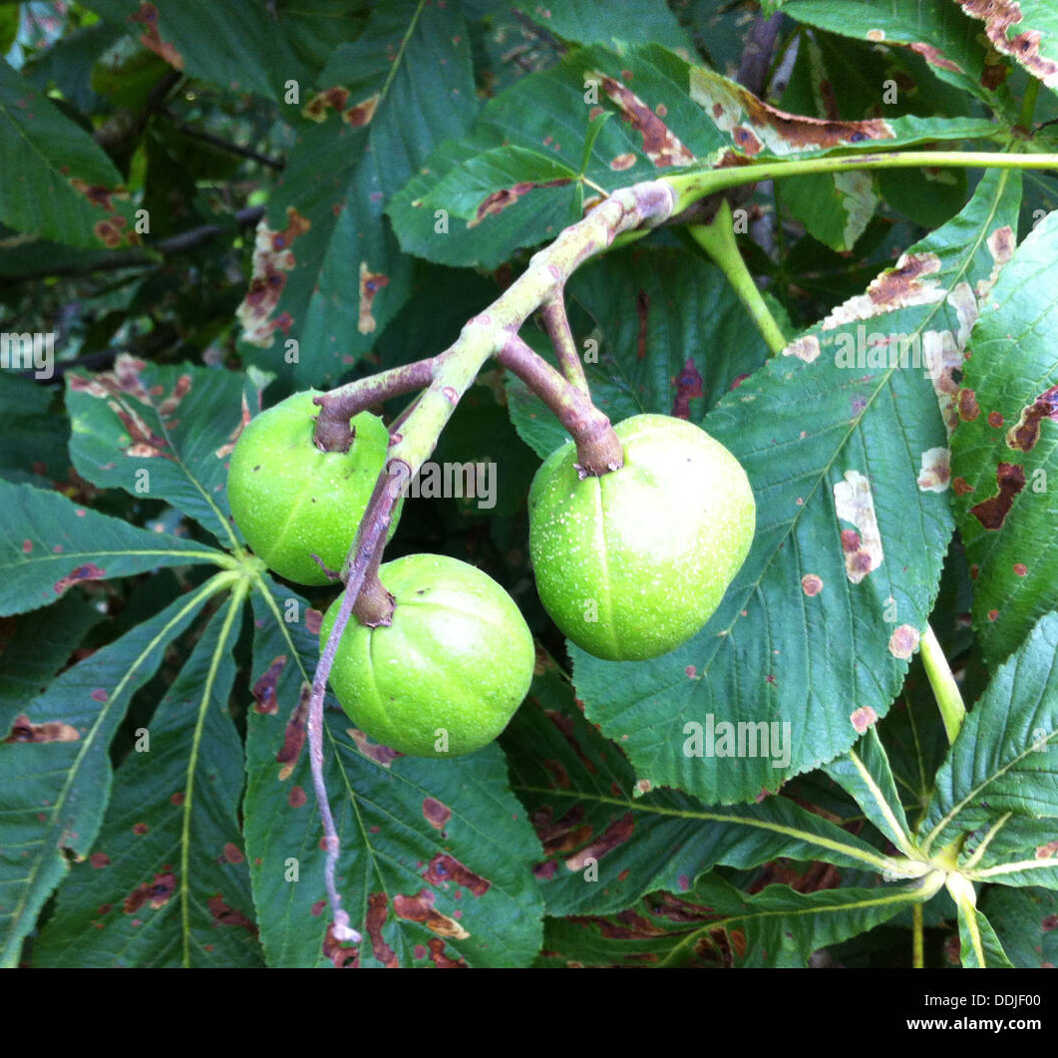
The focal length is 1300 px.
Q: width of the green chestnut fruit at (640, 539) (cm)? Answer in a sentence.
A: To fit around the green chestnut fruit at (640, 539), the fingers should spread 4.4 centimetres.
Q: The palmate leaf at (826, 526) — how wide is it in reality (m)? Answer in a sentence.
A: Width-wise, the palmate leaf at (826, 526) comes in at 0.061 metres.
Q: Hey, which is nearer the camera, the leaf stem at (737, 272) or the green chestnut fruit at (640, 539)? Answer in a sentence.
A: Of the leaf stem at (737, 272) and the green chestnut fruit at (640, 539), the shallower in depth is the green chestnut fruit.
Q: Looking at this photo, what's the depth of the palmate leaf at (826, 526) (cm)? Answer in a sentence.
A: The palmate leaf at (826, 526) is at a depth of 28.8 centimetres.
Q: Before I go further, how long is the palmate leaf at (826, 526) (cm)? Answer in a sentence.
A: A ruler laid along the palmate leaf at (826, 526) would read about 15.3 centimetres.
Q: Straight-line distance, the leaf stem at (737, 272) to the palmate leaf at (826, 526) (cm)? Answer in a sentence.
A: Measured point to point, the leaf stem at (737, 272) and the palmate leaf at (826, 526) are 6.9 centimetres apart.
